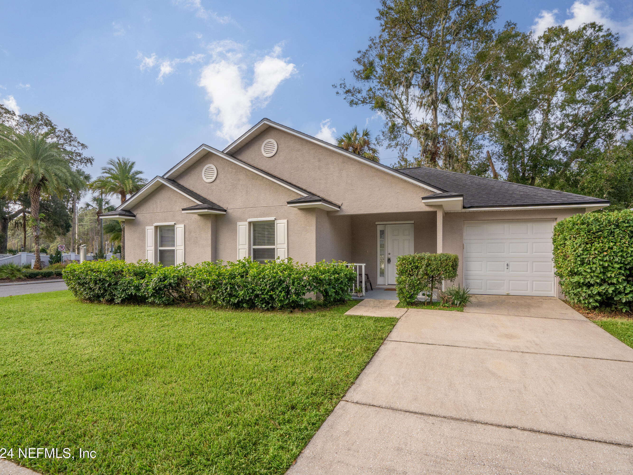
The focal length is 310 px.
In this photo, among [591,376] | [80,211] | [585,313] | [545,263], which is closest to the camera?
[591,376]

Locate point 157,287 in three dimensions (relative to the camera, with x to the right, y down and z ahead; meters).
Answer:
(-4.02, 1.27, 8.13)

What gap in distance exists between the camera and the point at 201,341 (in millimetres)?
5141

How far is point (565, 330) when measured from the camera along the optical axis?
5323 mm

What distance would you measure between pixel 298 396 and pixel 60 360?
3.61 metres

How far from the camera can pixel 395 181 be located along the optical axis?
346 inches

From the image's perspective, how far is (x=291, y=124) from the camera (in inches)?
932

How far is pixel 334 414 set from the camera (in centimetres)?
292

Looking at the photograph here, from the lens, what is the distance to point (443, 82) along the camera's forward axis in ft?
68.1

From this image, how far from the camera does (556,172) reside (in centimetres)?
1934

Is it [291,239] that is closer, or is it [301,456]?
[301,456]

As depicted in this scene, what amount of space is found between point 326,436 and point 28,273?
23.4 meters

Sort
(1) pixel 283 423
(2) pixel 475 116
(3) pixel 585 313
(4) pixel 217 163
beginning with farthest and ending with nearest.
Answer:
(2) pixel 475 116
(4) pixel 217 163
(3) pixel 585 313
(1) pixel 283 423

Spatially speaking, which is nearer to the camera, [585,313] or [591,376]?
[591,376]

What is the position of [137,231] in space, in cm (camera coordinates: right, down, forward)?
(-599, -20, 1075)

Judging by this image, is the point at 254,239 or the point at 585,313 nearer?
the point at 585,313

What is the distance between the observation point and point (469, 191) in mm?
9839

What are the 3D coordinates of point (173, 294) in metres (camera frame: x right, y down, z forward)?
(-3.75, 1.50, 8.42)

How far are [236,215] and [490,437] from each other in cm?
849

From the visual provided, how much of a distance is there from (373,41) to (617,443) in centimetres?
2503

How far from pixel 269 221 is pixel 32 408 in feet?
21.8

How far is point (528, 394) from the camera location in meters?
3.18

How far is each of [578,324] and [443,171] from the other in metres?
8.16
